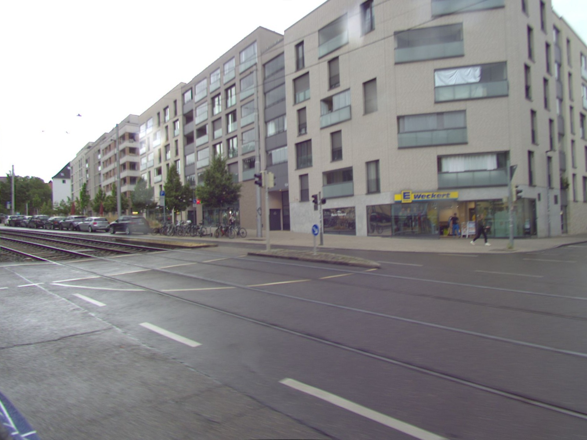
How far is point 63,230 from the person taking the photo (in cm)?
3917

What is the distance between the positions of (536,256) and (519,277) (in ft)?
27.4

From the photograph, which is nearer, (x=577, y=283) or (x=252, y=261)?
(x=577, y=283)

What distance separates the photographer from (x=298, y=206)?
32.9 metres

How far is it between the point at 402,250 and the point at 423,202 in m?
6.96

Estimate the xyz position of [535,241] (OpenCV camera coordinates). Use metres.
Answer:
(16.18, 1.41, 24.65)

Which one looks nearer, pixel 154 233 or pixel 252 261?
pixel 252 261

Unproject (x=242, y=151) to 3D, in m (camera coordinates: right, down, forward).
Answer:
(-5.55, -7.31, 39.96)

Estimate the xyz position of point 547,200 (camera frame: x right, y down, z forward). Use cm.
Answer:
(1821, -140, 2648)

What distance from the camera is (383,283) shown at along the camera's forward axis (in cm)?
874

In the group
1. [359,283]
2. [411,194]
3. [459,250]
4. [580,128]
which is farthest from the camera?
[580,128]

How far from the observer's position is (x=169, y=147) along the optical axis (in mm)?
55948

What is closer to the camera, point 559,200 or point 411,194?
point 411,194

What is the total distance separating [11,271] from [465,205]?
26110 mm

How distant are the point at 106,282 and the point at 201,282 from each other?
8.64 feet

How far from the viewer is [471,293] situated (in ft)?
24.3

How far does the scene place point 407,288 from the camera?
8142 mm

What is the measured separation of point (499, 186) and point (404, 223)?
40693mm

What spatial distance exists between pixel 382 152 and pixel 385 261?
44.8ft

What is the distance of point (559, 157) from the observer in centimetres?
2861

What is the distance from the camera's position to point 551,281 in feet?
29.4

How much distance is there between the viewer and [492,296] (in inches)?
289

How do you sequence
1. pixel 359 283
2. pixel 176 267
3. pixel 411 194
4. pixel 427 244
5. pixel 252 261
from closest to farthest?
pixel 359 283, pixel 176 267, pixel 252 261, pixel 427 244, pixel 411 194
